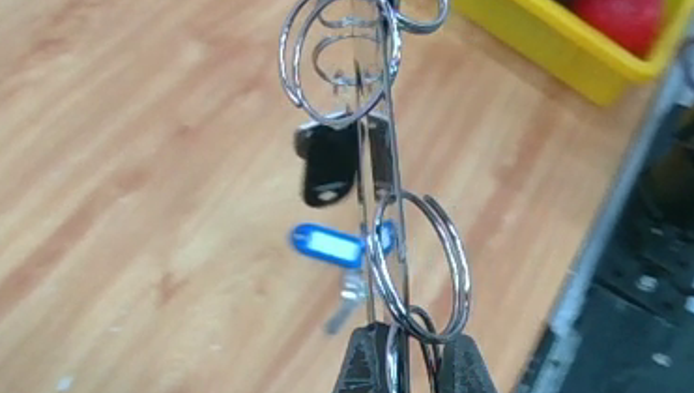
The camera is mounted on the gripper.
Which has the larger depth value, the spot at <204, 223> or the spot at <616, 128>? The more distant is the spot at <616, 128>.
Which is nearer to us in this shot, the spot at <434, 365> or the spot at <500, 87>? The spot at <434, 365> is the nearer one.
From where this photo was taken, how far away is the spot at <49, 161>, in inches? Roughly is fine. 19 inches or so.
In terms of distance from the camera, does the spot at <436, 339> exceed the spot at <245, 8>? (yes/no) no
